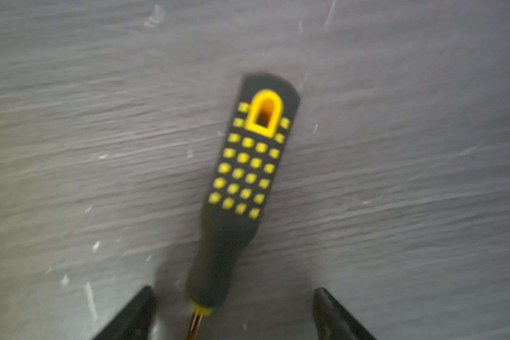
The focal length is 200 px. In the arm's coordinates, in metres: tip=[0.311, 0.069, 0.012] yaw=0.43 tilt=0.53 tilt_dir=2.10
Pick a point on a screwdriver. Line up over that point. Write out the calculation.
Screwdriver: at (247, 174)
Spot straight below the gripper: (238, 290)
Error right in the picture ≈ 0.005 m
Error up in the picture ≈ 0.052 m
Picture right, in the arm's axes = (cos(yaw), sin(yaw)) = (cos(0.43), sin(0.43)) = (0.909, 0.417)
Picture up, in the arm's axes = (-sin(yaw), cos(yaw)) = (-0.417, 0.909)
Move = error right · picture right + error up · picture up = 0.005 · (0.909, 0.417) + 0.052 · (-0.417, 0.909) = (-0.017, 0.049) m
Target = tip + move = (0.311, 0.069) + (-0.017, 0.049) = (0.294, 0.118) m
Distance to move = √((-0.017)² + 0.049²) = 0.052 m
Lined up before the move (within 0.02 m)? 0.052 ≥ 0.02, so no
